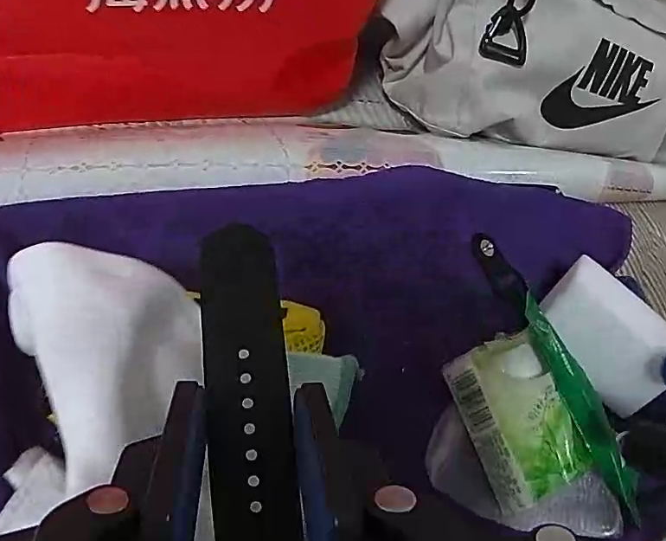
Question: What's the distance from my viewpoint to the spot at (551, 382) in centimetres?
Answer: approximately 21.9 cm

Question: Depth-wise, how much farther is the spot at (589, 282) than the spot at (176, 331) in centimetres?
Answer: approximately 8.9 cm

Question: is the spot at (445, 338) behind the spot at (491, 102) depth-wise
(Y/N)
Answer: N

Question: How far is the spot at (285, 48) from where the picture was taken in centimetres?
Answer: approximately 27.8 cm

